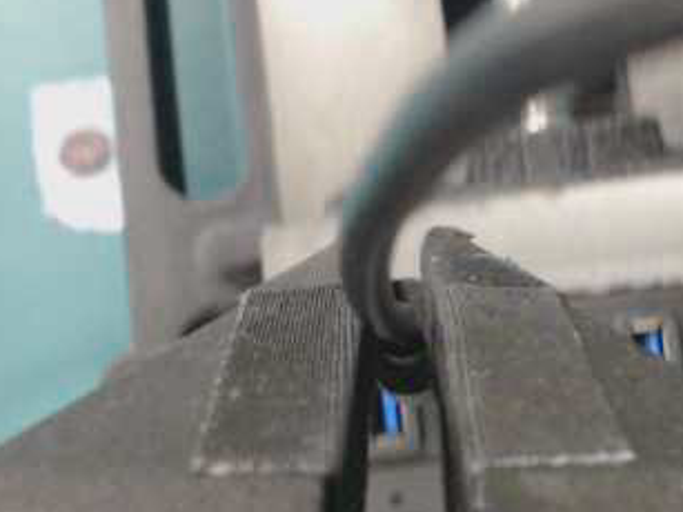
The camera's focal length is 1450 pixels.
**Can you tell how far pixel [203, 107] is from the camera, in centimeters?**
29.2 cm

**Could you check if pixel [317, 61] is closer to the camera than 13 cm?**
no

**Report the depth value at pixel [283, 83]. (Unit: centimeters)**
25.9 cm

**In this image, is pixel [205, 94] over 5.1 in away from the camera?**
yes

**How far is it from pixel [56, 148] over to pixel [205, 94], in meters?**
0.032 m

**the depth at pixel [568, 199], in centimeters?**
22.7 cm

